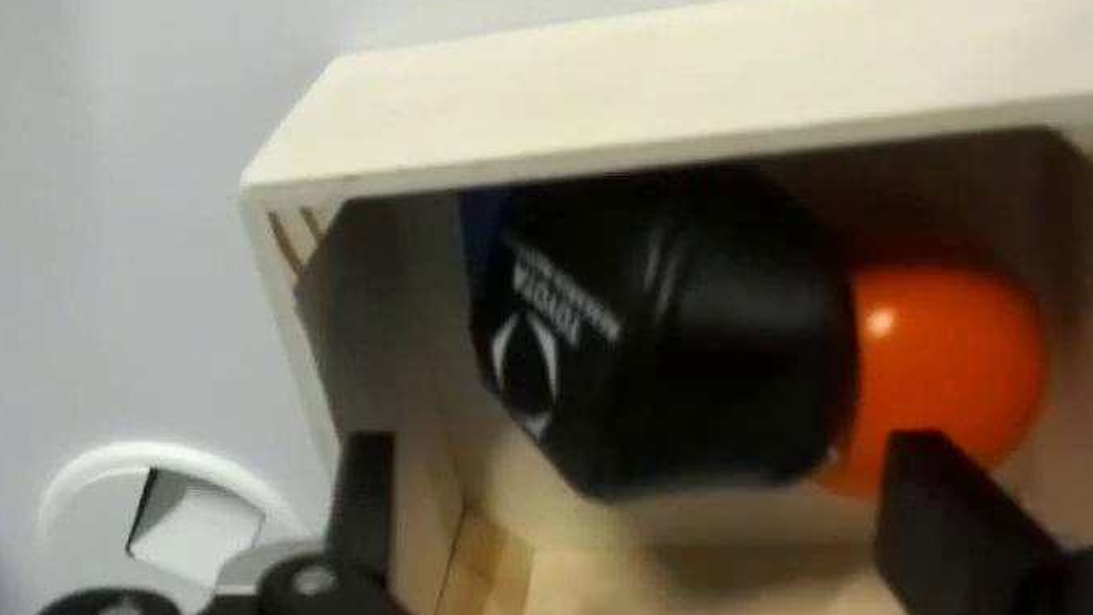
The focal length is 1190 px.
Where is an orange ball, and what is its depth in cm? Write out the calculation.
Position in the image: (952, 358)
Endpoints: (858, 372), (1037, 405)
Size in pixels = √((1037 - 858)² + (405 - 372)²) = 182 px
Physical size ≈ 2.9 cm
Depth = focal length × physical size / size in pixels = 1190 × 2.9 / 182 = 19.0 cm
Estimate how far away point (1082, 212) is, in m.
0.19
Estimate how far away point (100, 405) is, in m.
0.30
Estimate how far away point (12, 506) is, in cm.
32.9
